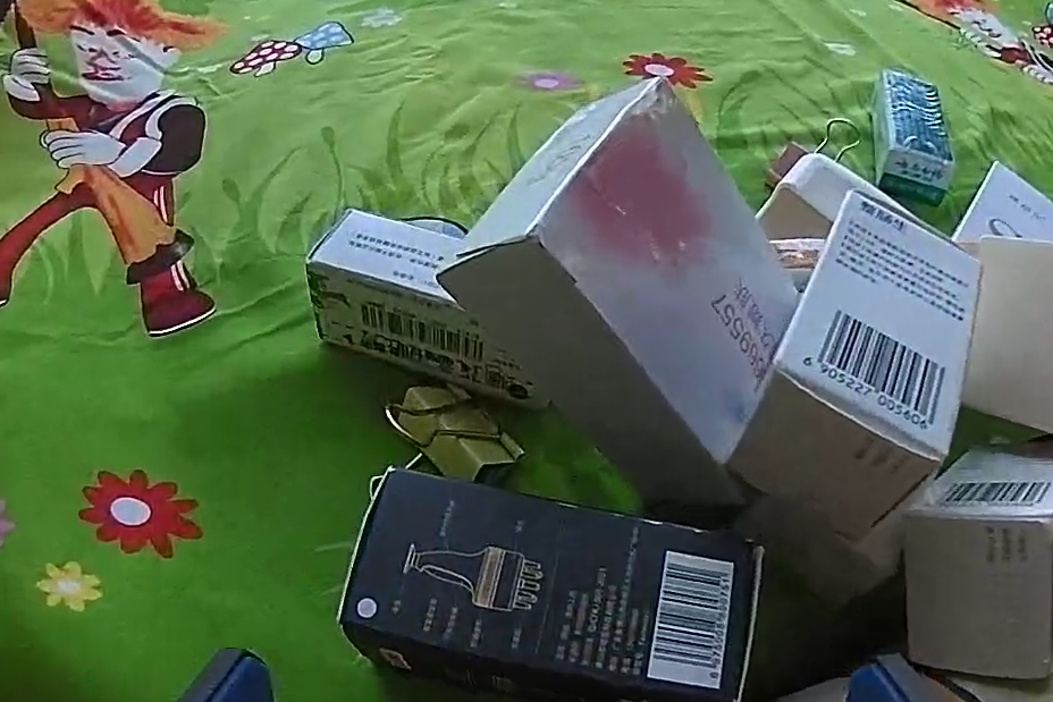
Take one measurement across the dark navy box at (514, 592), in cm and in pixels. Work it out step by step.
True size ≈ 8.5 cm
Edges: (350, 561), (753, 638)
Size in the image = sqrt((753 - 350)^2 + (638 - 561)^2) = 410 px
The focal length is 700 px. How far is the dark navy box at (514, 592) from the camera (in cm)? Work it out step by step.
Depth = focal length * true size / size in the image = 700 * 8.5 / 410 = 14.5 cm
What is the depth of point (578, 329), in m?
0.143
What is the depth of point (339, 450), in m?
0.195
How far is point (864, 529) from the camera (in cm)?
14.9
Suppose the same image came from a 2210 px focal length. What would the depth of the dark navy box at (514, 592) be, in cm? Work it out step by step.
Depth = focal length * true size / size in the image = 2210 * 8.5 / 410 = 45.8 cm
